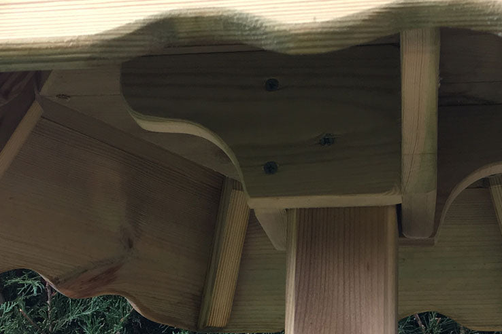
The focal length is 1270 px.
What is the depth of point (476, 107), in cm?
79.6
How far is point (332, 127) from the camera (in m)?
0.744
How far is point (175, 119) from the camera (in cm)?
74.9
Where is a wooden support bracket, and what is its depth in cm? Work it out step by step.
Pixel: (419, 130)
Edges: (417, 236), (421, 28)
Span in the image = √((421 - 417)² + (236 - 28)²) = 208 px
True span ≈ 11.3 cm
Depth = focal length × true span / span in the image = 1270 × 11.3 / 208 = 69.0 cm
